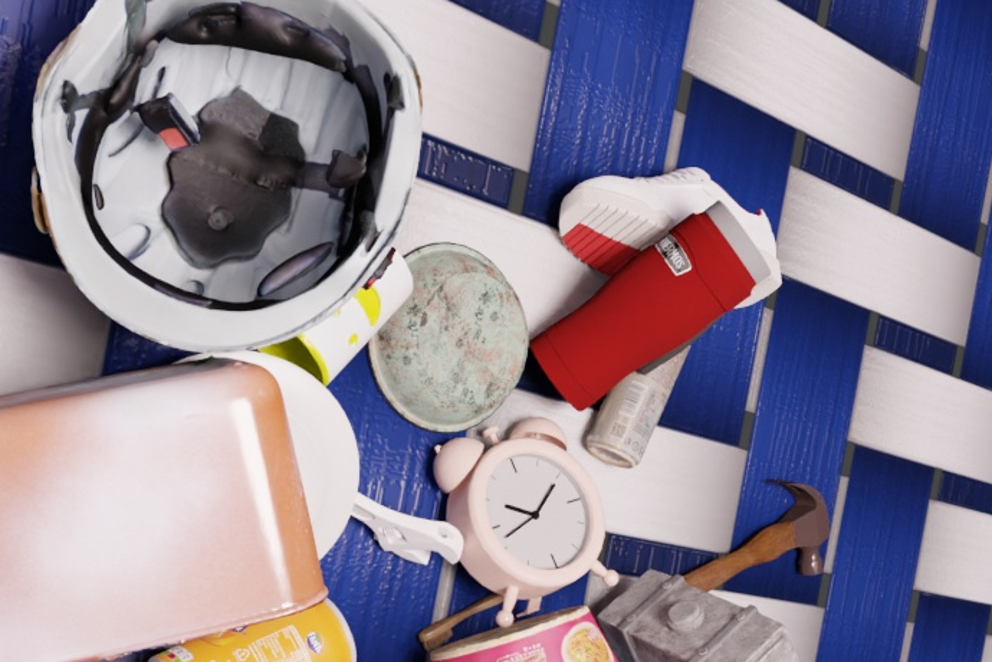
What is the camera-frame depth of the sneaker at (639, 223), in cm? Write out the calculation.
Opposite edges: (560, 207), (780, 265)
Real span across the view ≈ 20.6 cm
Span in pixels = √((780 - 560)² + (265 - 207)²) = 228 px
Focal length ≈ 1320 px
Depth = focal length × real span / span in pixels = 1320 × 20.6 / 228 = 119.3 cm
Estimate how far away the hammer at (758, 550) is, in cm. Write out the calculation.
Opposite edges: (592, 605), (823, 567)
Real span across the view ≈ 23.3 cm
Span in pixels = √((823 - 592)² + (605 - 567)²) = 234 px
Depth = focal length × real span / span in pixels = 1320 × 23.3 / 234 = 131.4 cm
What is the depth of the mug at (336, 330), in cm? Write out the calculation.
Opposite edges: (270, 355), (403, 258)
Real span across the view ≈ 12.3 cm
Span in pixels = √((403 - 270)² + (355 - 258)²) = 165 px
Depth = focal length × real span / span in pixels = 1320 × 12.3 / 165 = 98.4 cm
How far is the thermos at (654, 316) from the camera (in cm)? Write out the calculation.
Opposite edges: (540, 370), (768, 227)
Real span across the view ≈ 23.0 cm
Span in pixels = √((768 - 540)² + (370 - 227)²) = 269 px
Depth = focal length × real span / span in pixels = 1320 × 23.0 / 269 = 112.9 cm
